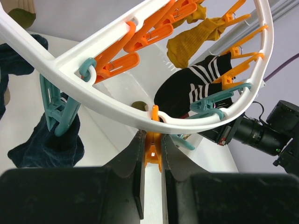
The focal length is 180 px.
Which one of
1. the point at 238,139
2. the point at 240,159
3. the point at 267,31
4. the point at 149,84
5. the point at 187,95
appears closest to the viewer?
the point at 267,31

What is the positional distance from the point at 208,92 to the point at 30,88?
39.5cm

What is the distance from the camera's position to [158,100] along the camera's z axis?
0.329 m

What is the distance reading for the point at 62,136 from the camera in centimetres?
15.0

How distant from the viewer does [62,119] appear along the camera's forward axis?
0.135m

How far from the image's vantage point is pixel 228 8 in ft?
1.972

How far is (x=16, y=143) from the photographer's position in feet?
1.180

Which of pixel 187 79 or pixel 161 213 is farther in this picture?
pixel 161 213

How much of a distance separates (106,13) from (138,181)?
0.554 metres

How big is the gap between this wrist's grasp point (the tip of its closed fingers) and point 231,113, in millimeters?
75

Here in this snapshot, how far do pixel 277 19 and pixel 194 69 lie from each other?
64.1 cm

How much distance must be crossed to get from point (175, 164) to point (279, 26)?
85.6 centimetres

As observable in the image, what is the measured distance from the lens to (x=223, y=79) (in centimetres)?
24.7

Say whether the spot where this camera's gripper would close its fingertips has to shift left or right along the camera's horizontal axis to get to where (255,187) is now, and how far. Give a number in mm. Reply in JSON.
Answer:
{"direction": "right", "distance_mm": 17}

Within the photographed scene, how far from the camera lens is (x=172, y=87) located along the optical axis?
0.316 m

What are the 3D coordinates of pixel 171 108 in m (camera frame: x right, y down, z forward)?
(0.033, -0.006, 0.316)

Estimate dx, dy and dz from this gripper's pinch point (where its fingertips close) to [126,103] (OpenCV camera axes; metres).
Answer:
(-0.079, -0.046, 0.422)

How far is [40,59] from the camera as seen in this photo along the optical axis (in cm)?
9.6

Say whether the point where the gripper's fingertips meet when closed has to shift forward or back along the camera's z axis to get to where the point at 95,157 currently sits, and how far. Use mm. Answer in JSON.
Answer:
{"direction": "forward", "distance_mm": 296}

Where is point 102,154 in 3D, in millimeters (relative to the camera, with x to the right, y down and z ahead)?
(-124, 108, 458)

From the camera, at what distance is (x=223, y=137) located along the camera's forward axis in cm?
40.6

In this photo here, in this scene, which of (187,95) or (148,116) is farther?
(187,95)

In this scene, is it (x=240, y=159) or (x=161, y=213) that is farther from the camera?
(x=240, y=159)

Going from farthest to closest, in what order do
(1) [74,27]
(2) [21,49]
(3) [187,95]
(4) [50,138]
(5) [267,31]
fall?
(1) [74,27] > (3) [187,95] > (5) [267,31] > (4) [50,138] > (2) [21,49]

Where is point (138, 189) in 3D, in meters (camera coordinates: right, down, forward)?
(-0.006, 0.032, 0.076)

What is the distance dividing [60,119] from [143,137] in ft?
0.214

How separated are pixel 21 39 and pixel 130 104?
1.590 feet
